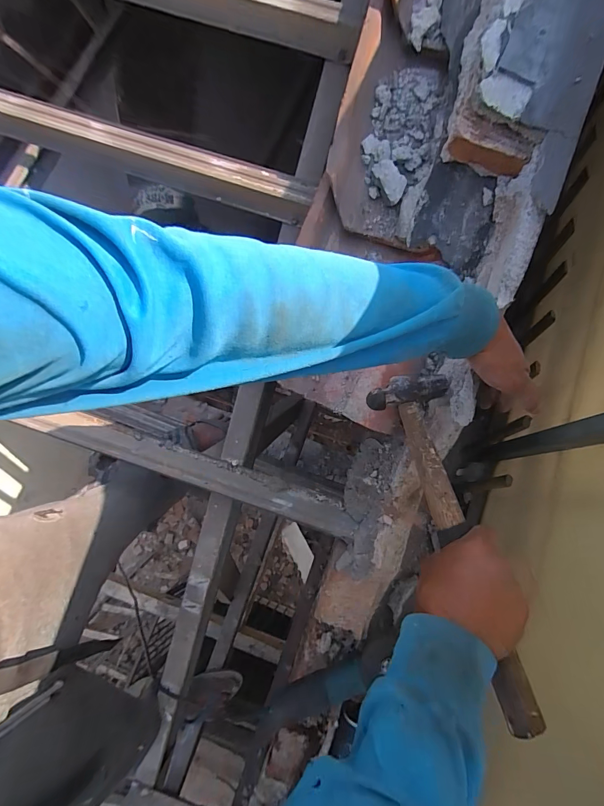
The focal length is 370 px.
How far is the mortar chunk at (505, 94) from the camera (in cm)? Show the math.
Opposite edges: (480, 82), (526, 106)
Physical size ≈ 4.9 cm
Size in the image = sqrt((526 - 480)^2 + (106 - 82)^2) = 52 px
Depth = focal length * physical size / size in the image = 370 * 4.9 / 52 = 34.9 cm
